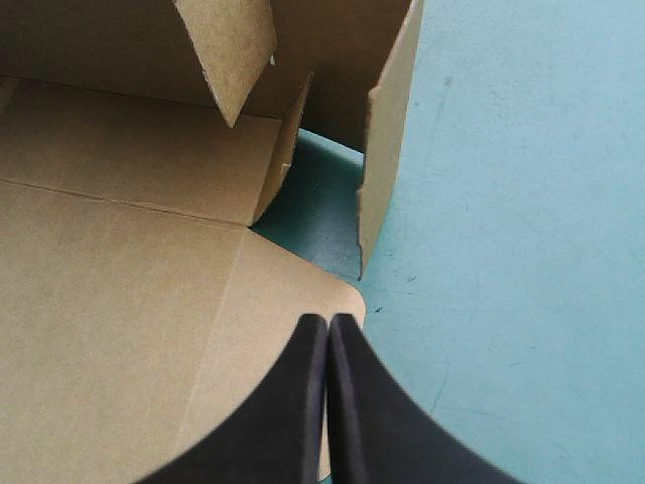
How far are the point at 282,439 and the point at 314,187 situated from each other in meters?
0.322

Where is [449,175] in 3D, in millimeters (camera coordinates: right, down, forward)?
(100, -33, 388)

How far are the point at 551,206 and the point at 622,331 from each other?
97mm

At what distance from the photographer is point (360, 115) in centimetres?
35.5

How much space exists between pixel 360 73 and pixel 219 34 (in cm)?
9.3

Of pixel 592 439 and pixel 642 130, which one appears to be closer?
pixel 592 439

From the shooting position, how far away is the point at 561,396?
0.316m

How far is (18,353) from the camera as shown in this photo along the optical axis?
331mm

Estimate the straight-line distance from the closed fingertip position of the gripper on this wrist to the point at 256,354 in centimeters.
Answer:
22.0

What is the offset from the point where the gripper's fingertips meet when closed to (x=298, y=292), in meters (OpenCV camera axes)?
(-0.017, 0.020, 0.226)

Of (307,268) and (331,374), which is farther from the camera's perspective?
(307,268)

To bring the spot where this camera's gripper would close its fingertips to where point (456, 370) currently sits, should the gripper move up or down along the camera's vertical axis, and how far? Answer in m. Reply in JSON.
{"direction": "down", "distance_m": 0.066}

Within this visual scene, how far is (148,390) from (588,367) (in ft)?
0.925

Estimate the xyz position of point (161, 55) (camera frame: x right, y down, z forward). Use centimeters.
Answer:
(-11.1, -11.4, 35.0)

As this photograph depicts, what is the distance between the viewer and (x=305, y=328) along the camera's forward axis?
4.30 inches

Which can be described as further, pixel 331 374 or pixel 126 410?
pixel 126 410

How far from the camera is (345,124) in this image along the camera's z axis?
0.373m

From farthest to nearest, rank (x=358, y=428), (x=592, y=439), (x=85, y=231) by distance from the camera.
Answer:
1. (x=85, y=231)
2. (x=592, y=439)
3. (x=358, y=428)

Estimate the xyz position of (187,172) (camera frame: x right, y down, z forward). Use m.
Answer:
(-0.105, -0.036, 0.392)

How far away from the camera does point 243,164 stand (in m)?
0.395

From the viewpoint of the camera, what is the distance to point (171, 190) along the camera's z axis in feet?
1.264

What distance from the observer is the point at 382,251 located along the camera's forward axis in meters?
0.361

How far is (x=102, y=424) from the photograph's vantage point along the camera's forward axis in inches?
12.26

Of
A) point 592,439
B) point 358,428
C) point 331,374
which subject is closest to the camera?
point 358,428

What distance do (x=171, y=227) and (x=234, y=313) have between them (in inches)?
3.27

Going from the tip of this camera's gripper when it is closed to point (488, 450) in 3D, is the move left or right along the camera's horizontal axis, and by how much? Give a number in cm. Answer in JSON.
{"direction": "right", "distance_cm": 9.9}

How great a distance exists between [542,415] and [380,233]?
0.510 feet
